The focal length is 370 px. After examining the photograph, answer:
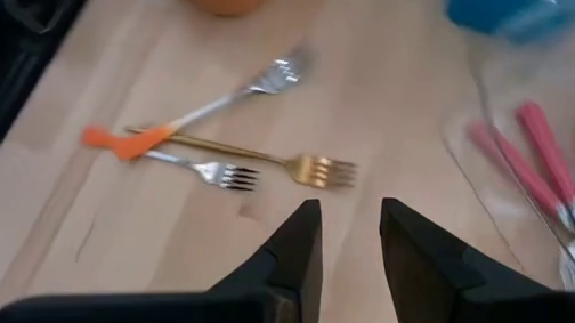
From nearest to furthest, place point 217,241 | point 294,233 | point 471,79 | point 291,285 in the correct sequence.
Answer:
point 291,285, point 294,233, point 217,241, point 471,79

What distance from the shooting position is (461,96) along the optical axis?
1.116ft

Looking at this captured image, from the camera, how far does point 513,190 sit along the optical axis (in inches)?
12.27

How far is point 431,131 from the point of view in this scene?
1.091ft

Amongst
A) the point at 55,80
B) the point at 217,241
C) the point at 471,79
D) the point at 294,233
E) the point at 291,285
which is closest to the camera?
the point at 291,285

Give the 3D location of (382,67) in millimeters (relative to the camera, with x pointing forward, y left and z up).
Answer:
(354, -93, 91)

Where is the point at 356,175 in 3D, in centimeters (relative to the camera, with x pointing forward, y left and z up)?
(32.6, -6.2, -1.2)

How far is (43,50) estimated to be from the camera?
1.242 ft

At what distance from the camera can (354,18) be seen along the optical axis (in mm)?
371

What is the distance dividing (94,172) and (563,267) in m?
0.411

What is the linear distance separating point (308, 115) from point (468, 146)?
0.148m

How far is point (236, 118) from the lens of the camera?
1.145 ft

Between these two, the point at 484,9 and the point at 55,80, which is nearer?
the point at 484,9

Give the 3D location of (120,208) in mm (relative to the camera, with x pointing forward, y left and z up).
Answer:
(332, 146, -41)

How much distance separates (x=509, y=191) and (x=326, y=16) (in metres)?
0.240

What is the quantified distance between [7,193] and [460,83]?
1.405 feet

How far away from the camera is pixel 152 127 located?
352mm

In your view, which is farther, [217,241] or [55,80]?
[55,80]

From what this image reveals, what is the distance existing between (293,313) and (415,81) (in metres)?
0.331

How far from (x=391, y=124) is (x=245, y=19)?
18.2 centimetres

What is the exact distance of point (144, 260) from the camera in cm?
31.8

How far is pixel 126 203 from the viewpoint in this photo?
33.3cm
